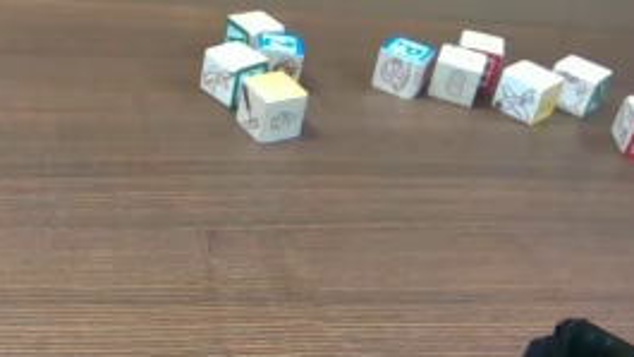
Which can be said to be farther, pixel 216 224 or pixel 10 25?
pixel 10 25

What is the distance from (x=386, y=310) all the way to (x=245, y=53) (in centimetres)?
20.2

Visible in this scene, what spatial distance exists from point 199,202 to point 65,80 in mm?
145

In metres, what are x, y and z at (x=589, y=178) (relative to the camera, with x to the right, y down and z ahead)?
(0.164, -0.002, 0.517)

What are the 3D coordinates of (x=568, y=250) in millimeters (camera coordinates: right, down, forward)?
(130, 36, 450)

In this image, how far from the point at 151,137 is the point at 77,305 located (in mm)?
143

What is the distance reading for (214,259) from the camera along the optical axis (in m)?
0.381

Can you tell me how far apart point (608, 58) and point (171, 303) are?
1.567 ft

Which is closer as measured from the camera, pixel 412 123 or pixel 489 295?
pixel 489 295

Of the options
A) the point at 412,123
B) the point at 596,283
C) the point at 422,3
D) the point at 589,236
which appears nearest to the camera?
the point at 596,283

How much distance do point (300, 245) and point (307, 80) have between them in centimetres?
17.9

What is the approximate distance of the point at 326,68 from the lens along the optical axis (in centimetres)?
57.5

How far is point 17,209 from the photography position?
1.237ft

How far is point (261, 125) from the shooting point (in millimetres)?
468

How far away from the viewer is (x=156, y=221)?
0.394m

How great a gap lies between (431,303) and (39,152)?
0.221 metres

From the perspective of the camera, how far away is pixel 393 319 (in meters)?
0.376

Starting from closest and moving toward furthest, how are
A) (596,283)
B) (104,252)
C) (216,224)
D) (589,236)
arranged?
(104,252) < (216,224) < (596,283) < (589,236)

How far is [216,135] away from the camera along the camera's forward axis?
0.472 metres

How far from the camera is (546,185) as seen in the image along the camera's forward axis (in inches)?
19.65

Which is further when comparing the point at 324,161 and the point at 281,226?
the point at 324,161

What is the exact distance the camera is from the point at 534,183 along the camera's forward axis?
0.499m

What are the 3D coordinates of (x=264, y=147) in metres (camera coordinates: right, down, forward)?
(-0.032, -0.019, 0.470)
